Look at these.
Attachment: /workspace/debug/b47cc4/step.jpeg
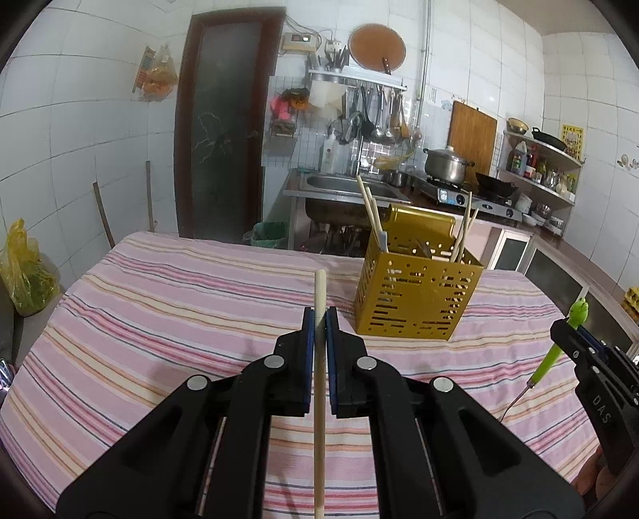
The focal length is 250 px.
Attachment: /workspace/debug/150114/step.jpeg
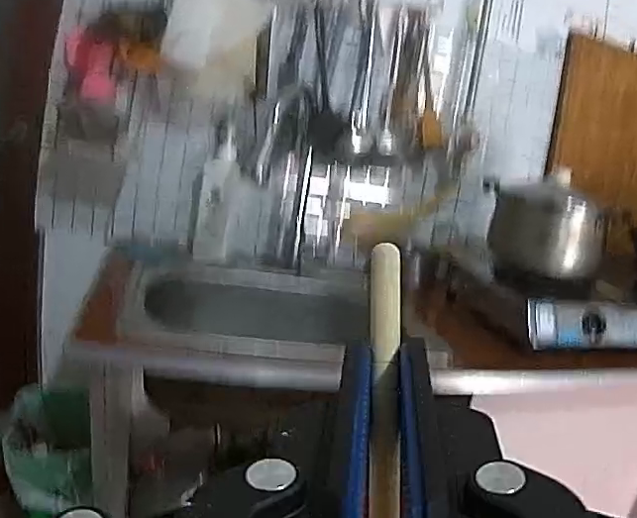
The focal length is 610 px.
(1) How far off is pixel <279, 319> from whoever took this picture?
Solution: approx. 102.7 cm
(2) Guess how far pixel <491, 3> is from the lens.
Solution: approx. 132.9 cm
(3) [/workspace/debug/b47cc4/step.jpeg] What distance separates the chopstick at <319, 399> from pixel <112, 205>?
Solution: approx. 159.0 cm
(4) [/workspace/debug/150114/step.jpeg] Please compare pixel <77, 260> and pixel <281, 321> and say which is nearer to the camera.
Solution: pixel <281, 321>
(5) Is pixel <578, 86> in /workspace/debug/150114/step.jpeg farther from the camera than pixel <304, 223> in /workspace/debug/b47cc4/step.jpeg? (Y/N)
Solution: Y
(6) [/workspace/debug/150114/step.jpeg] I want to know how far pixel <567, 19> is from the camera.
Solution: approx. 139.6 cm
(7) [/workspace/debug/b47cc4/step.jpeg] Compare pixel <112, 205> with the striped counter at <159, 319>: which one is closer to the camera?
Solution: the striped counter at <159, 319>
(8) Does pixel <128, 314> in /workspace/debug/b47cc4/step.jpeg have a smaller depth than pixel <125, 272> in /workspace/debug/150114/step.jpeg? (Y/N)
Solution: Y
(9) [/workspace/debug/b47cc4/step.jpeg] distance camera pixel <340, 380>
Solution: approx. 7.0 cm
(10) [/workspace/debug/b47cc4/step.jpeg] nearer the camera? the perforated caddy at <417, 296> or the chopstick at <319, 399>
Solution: the chopstick
